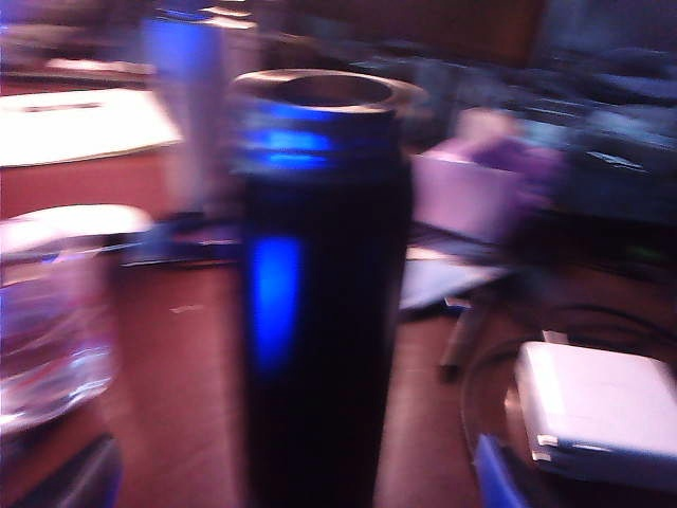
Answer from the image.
### Is the thermos at [318, 297] farther from the camera than the spot at [544, 142], or is it the other way around?
spot at [544, 142]

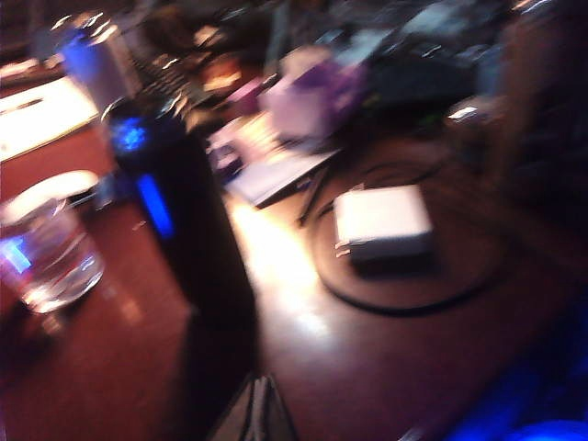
### Is the black thermos at [179, 211] farther from the camera than the spot at [31, 130], or is it the other way around?
spot at [31, 130]

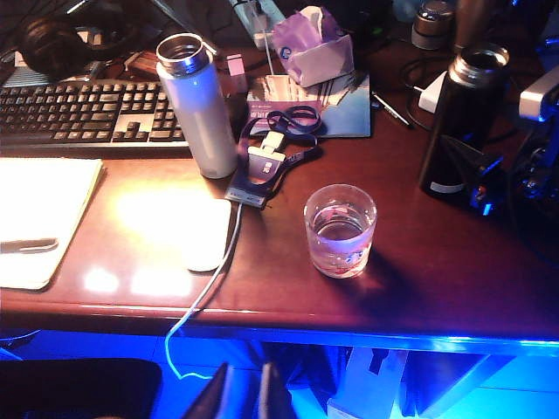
### Is the spot at [333, 191] farther from the camera than the white mouse at [208, 230], or is it the other way around?
white mouse at [208, 230]

